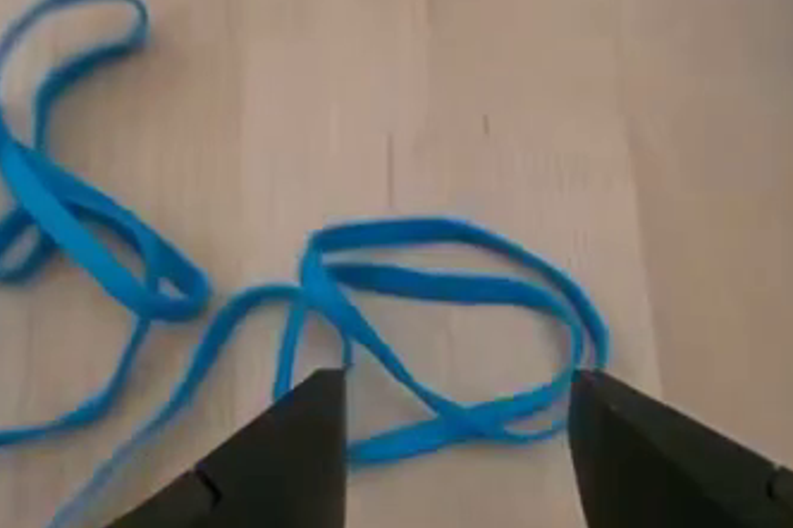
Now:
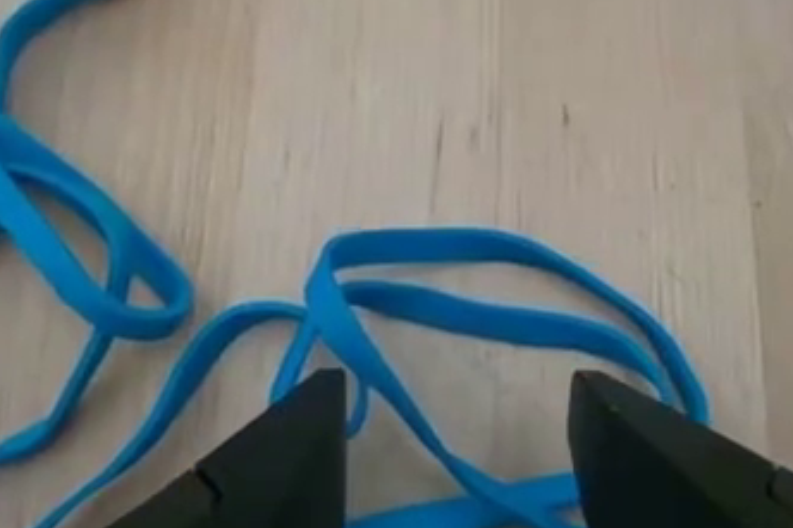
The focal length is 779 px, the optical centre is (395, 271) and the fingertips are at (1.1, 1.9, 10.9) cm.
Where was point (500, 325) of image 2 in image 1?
[454, 290]
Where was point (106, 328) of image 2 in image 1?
[144, 314]
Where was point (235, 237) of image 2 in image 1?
[238, 237]
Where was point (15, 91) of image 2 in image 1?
[50, 139]
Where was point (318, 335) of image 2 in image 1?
[311, 308]
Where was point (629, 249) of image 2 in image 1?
[541, 223]
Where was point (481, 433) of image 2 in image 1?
[444, 370]
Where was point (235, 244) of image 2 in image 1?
[238, 242]
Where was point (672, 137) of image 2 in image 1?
[570, 136]
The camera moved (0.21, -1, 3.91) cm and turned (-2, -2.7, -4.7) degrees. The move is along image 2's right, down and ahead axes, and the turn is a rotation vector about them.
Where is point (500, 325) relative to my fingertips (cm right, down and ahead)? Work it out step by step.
Match in image 1: (454, 290)
Lens distortion: small
With the camera's turn undone = (454, 290) rotated by (2, 2.7, 4.7) degrees = (490, 269)
Shift in y = 269 - 325 = -56 px
Pixels from centre = 269 - 271 = -2 px
Depth = (focal length · move down - pixels from centre · move ahead) / shift = (779 · (-1) - (-2) · 3.91) / (-56) = (-779 - (-7.82)) / (-56) = -771.18 / (-56) = 13.8 cm
Right of the camera = (x - centre x) · depth / focal length = (500 - 395) · 13.8 / 779 = 1.9 cm
Down from the camera = (y - centre y) · depth / focal length = (325 - 271) · 13.8 / 779 = 1.0 cm
Offset = (right, down, depth) - fingertips = (1.9, 1.0, 13.8) - (1.1, 1.9, 10.9) = (0.8, -0.9, 2.9) cm
Would the fingertips close on that exact spot? no
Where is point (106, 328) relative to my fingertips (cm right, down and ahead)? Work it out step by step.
Match in image 1: (144, 314)
Lens distortion: small
With the camera's turn undone = (144, 314) rotated by (2, 2.7, 4.7) degrees = (183, 267)
Shift in x = 183 - 106 = 77 px
Pixels from centre = 183 - 395 = -212 px
Depth = (focal length · move right - pixels from centre · move ahead) / shift = (779 · 0.21 - (-212) · 3.91) / 77 = (163.59 - (-828.92)) / 77 = 992.51 / 77 = 12.9 cm
Right of the camera = (x - centre x) · depth / focal length = (106 - 395) · 12.9 / 779 = -4.8 cm
Down from the camera = (y - centre y) · depth / focal length = (328 - 271) · 12.9 / 779 = 0.9 cm
Offset = (right, down, depth) - fingertips = (-4.8, 0.9, 12.9) - (1.1, 1.9, 10.9) = (-5.9, -1.0, 2.0) cm
Would the fingertips close on that exact spot? no
